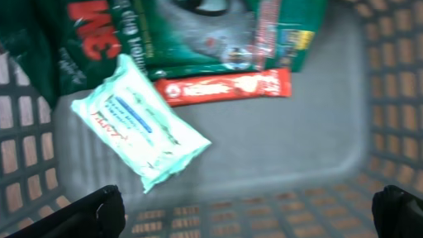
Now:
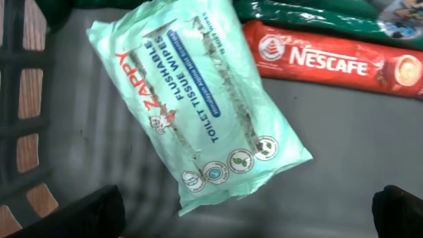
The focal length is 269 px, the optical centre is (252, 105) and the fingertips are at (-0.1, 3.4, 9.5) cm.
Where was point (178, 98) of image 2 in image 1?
[128, 128]
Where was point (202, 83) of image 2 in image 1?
[139, 118]
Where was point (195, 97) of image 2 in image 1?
[137, 125]
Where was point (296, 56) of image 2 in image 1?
[187, 91]
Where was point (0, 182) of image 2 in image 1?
[42, 194]
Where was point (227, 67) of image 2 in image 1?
[149, 107]
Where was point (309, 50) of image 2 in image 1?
[193, 87]
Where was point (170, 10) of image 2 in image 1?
[113, 86]
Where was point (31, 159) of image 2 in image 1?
[54, 182]
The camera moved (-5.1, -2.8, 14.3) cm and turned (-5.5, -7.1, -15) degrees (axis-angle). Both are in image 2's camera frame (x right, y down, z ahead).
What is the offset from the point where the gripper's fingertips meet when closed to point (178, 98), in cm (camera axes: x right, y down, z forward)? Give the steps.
Match in image 1: (128, 128)
Lens distortion: small
With the camera's turn undone = (128, 128) rotated by (5.5, 7.1, 15) degrees = (168, 75)
Shift in y = 75 - 98 = -23 px
Pixels from centre = 75 - 105 = -30 px
Depth = (focal length · move down - pixels from centre · move ahead) / shift = (269 · (-2.8) - (-30) · 14.3) / (-23) = (-753.2 - (-429)) / (-23) = -324.2 / (-23) = 14.1 cm
Right of the camera = (x - centre x) · depth / focal length = (178 - 252) · 14.1 / 269 = -3.9 cm
Down from the camera = (y - centre y) · depth / focal length = (98 - 105) · 14.1 / 269 = -0.4 cm
Offset = (right, down, depth) - fingertips = (-3.9, -0.4, 14.1) - (-0.1, 3.4, 9.5) = (-3.8, -3.8, 4.6) cm
Between the fingers? no
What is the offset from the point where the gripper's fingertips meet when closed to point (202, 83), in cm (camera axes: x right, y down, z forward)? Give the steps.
Match in image 1: (139, 118)
Lens distortion: small, but the shift is too small to rely on once the turn is undone
Estimated depth ≈ 13.8 cm
Right of the camera = (x - centre x) · depth / focal length = (202 - 252) · 13.8 / 269 = -2.6 cm
Down from the camera = (y - centre y) · depth / focal length = (83 - 105) · 13.8 / 269 = -1.1 cm
Offset = (right, down, depth) - fingertips = (-2.6, -1.1, 13.8) - (-0.1, 3.4, 9.5) = (-2.5, -4.5, 4.3) cm
Between the fingers? no
